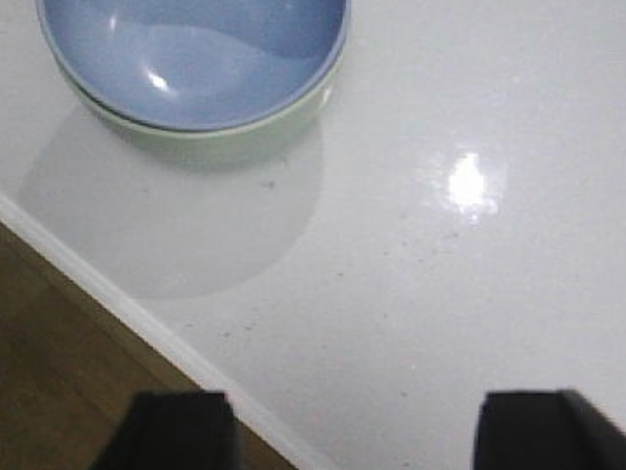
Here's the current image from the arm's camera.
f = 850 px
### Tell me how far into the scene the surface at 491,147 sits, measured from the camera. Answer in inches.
Close to 16.6 in.

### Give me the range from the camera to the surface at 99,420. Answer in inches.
The camera is 45.1 in from the surface at 99,420.

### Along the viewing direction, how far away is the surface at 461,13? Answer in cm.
Somewhere near 46.5 cm.

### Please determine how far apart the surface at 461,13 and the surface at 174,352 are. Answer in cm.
Roughly 24.1 cm.

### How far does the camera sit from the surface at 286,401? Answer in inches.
Looks like 14.1 in.

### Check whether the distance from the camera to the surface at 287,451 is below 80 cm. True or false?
true

